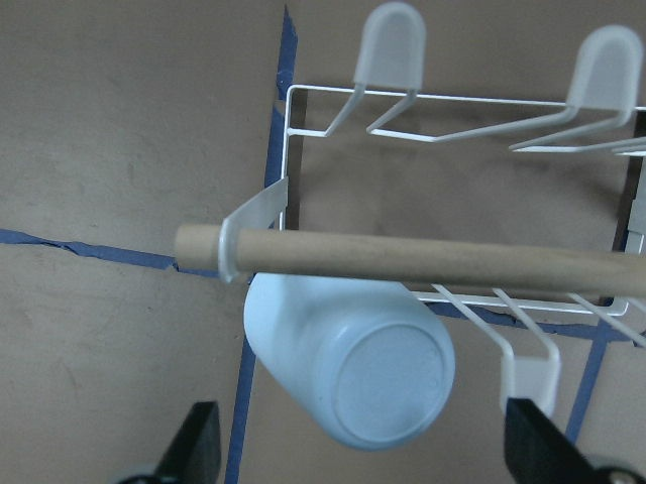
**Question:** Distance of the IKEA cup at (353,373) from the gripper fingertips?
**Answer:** 16 millimeters.

